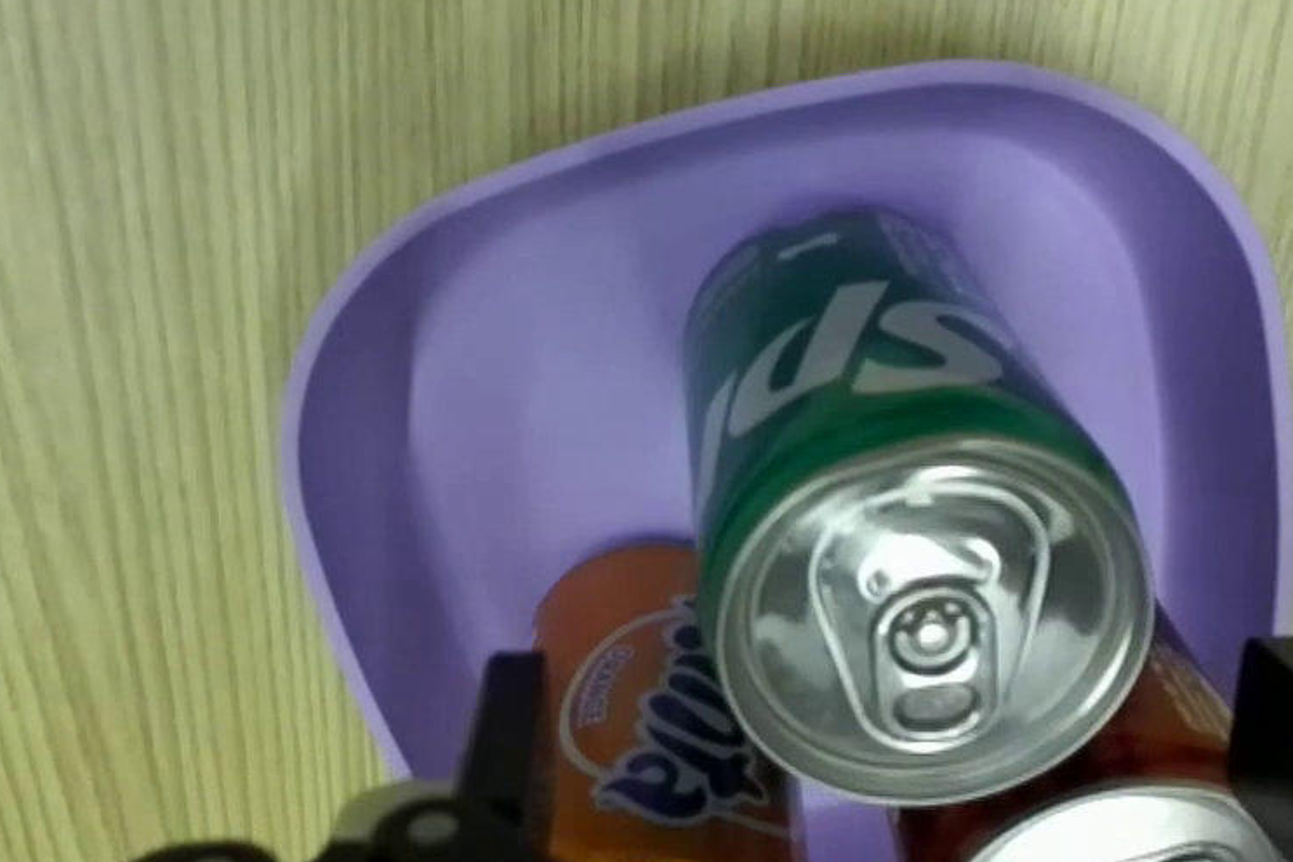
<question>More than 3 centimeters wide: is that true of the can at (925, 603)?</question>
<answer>yes</answer>
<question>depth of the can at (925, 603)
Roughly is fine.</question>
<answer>Estimated at 15 centimeters.</answer>
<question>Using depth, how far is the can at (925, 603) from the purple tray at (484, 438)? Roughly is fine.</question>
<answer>My estimate is 13 centimeters.</answer>
